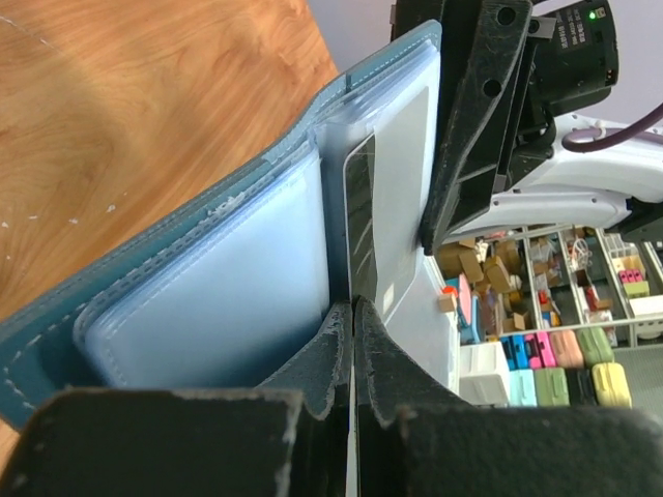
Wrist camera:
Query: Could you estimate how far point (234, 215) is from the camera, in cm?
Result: 9.1 centimeters.
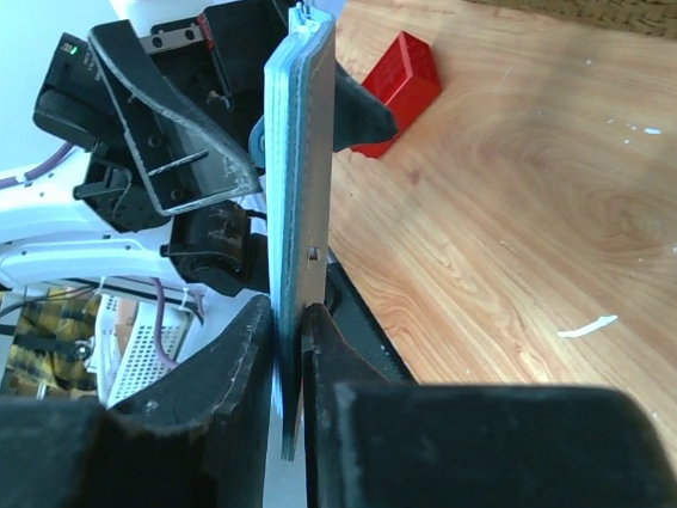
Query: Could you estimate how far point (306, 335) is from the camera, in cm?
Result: 11.5 centimeters.
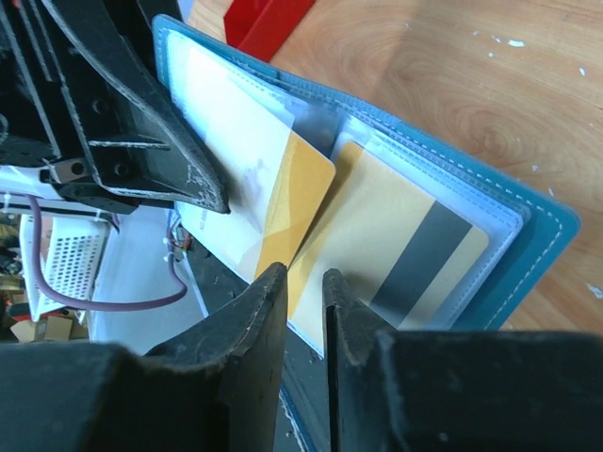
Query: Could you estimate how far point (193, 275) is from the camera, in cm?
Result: 47.3 centimeters.
